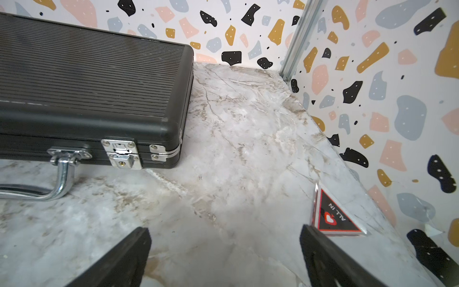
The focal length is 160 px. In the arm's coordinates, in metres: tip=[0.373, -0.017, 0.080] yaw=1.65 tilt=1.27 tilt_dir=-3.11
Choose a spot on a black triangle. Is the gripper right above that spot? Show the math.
Black triangle: at (333, 215)
Going straight down, the gripper lands at: (214, 262)
Offset right in the picture: about 0.135 m
Offset up in the picture: about 0.046 m
Picture right, in the arm's axes = (cos(yaw), sin(yaw)) = (cos(1.65), sin(1.65)) = (-0.079, 0.997)
Picture up, in the arm's axes = (-sin(yaw), cos(yaw)) = (-0.997, -0.079)
Move = offset right * picture right + offset up * picture up = 0.135 * (-0.079, 0.997) + 0.046 * (-0.997, -0.079) = (-0.057, 0.131) m
New position = tip + move = (0.373, -0.017) + (-0.057, 0.131) = (0.316, 0.114) m
Length of the move = sqrt((-0.057)^2 + 0.131^2) = 0.143 m
Lined up (within 0.02 m)? 0.143 >= 0.02, so no
